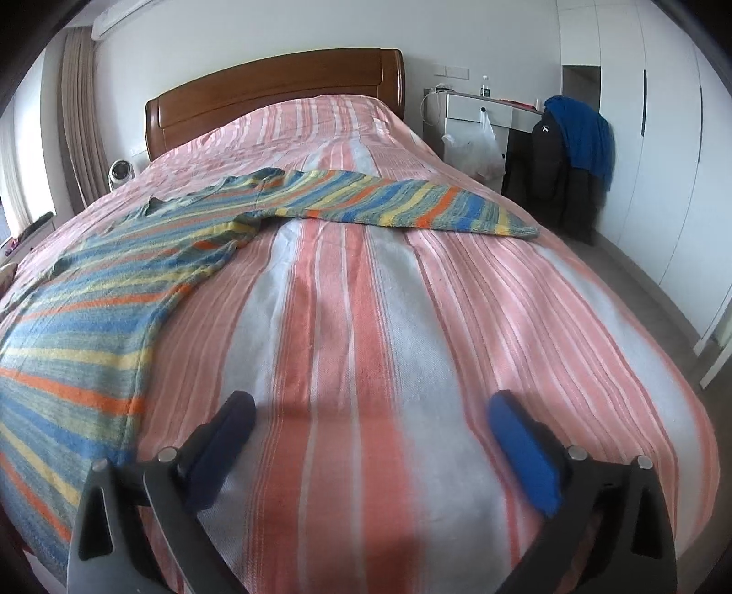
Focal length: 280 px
depth of the spot at (520,381) relative to the spot at (445,495), how much more
Answer in cm. Use a full sentence. Along the depth axis, the spot at (520,381) lies beyond the spot at (445,495) by 2.7 centimetres.
How long would a straight line from the spot at (520,381) to the spot at (445,495) be (cm)? Use a full sentence. The distance of the spot at (520,381) from the spot at (445,495) is about 5.2 centimetres.
how far away is the spot at (417,196) from the camera in this shot
Answer in cm. Use a full sentence. The spot at (417,196) appears at a camera distance of 24.6 centimetres.
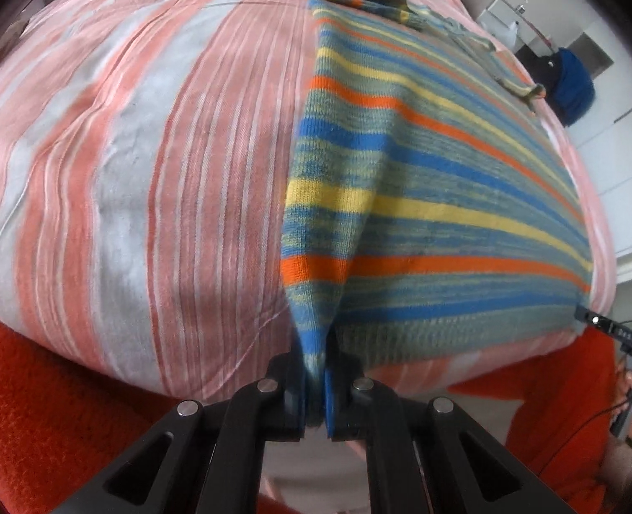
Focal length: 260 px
How long would a straight line from the spot at (462,423) to the spot at (144,340) be (cm)? Use a full sentence. The distance of the spot at (462,423) from the spot at (144,340) is about 11.3 centimetres.
how far away is the spot at (321,318) from the camera in this shot
Answer in cm. Use a full sentence. The spot at (321,318) appears at a camera distance of 9.0 centimetres.
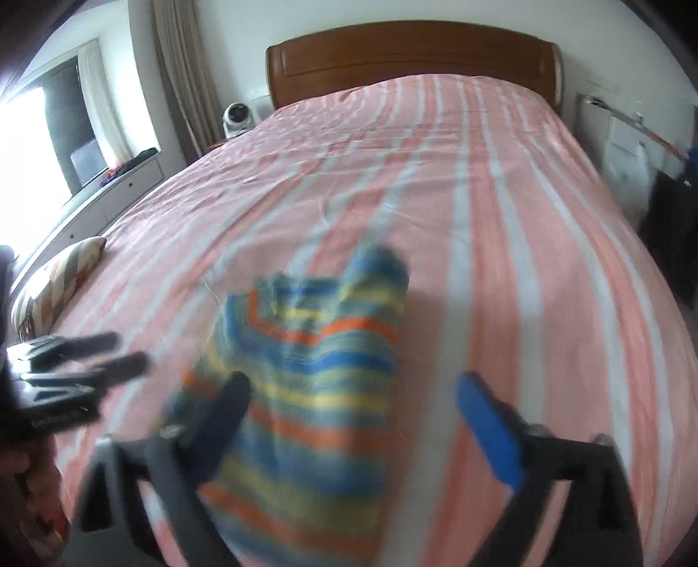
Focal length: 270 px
How long would a straight line from the spot at (423,247) to the spot at (423,311) be (cm)? Use a full sentence. The distance of the spot at (423,247) from the spot at (423,311) is about 10.1 centimetres.
how far away is the spot at (418,481) from the camera in this shot
Answer in cm. Use a full sentence. The spot at (418,481) appears at a camera distance of 14.6 centimetres.
